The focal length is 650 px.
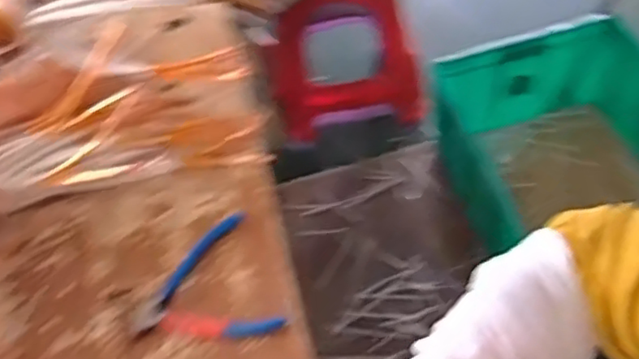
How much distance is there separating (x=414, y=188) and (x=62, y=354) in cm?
92.5

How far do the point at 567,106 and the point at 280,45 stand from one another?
681 millimetres

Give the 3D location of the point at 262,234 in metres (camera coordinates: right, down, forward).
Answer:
(-0.054, 0.053, 0.630)

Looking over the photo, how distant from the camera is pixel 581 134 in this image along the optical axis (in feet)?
4.597

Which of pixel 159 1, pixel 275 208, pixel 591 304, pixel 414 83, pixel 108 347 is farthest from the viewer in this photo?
pixel 414 83

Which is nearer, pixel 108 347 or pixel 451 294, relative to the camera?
pixel 108 347

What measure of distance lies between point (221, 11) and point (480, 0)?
1.596m

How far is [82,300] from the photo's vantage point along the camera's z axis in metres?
0.619

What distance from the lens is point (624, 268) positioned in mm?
352

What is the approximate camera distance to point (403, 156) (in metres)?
1.460

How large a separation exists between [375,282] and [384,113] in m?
0.540

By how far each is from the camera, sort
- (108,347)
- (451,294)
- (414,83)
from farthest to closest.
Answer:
(414,83), (451,294), (108,347)

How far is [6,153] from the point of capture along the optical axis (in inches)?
26.05

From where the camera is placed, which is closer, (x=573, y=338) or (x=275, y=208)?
(x=573, y=338)

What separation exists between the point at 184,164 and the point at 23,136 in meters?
0.162

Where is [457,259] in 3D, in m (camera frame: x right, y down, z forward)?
(0.261, 0.151, 1.207)

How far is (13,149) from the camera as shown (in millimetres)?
666

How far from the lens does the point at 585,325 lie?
374mm

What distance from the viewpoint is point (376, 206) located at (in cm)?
137.8

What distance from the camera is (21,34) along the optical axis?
2.550 feet

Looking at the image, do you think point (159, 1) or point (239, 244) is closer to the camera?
point (239, 244)

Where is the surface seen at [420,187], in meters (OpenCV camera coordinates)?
(0.218, 0.017, 1.384)

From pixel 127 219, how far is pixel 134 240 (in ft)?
0.086
